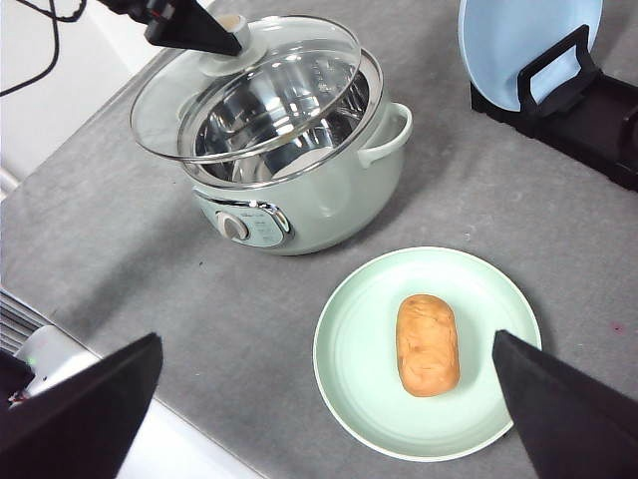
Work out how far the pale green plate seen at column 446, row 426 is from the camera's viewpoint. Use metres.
0.374m.
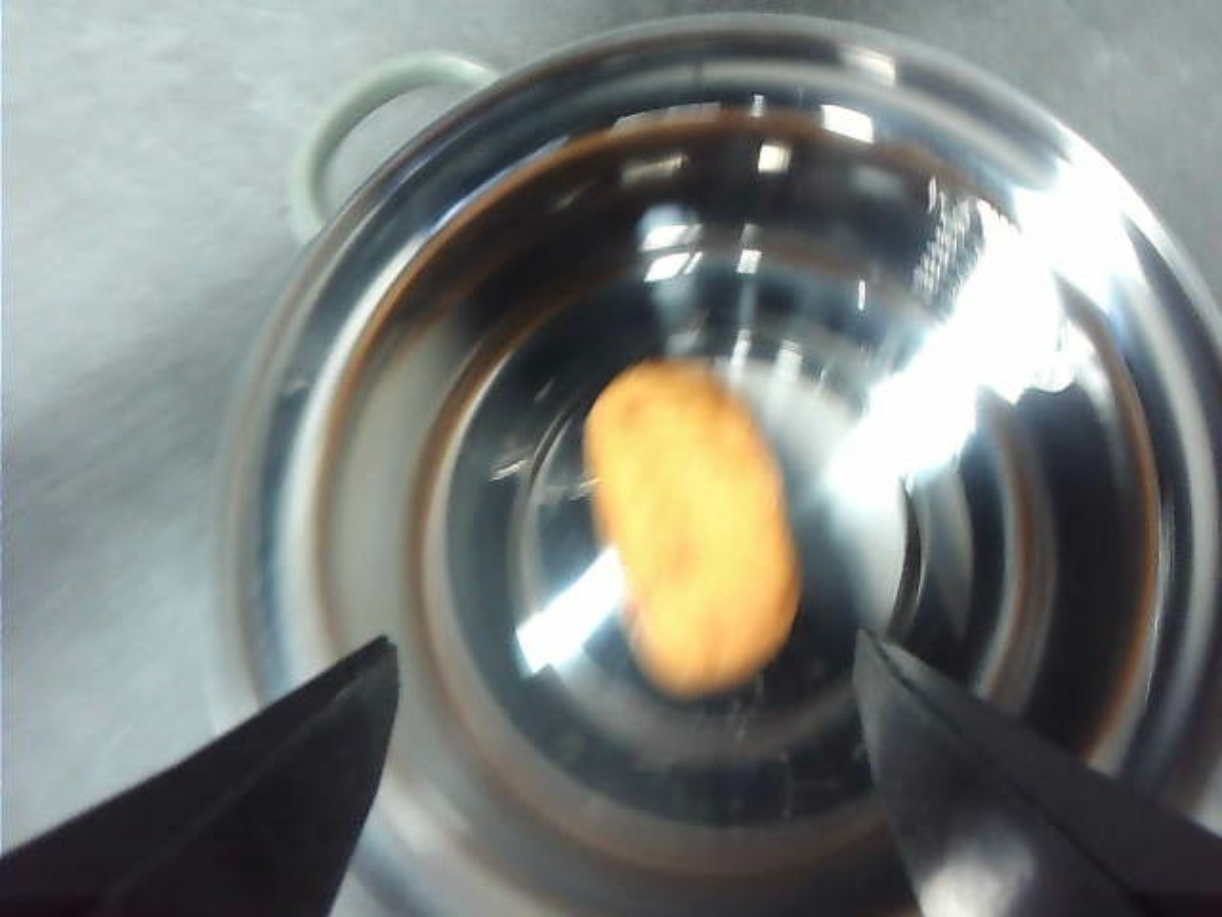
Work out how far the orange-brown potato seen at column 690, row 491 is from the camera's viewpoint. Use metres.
0.232m.
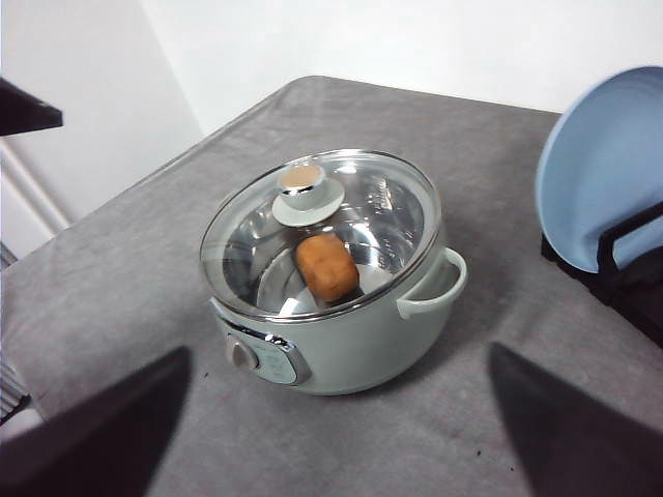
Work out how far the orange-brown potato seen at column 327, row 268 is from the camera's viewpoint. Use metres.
0.467m.
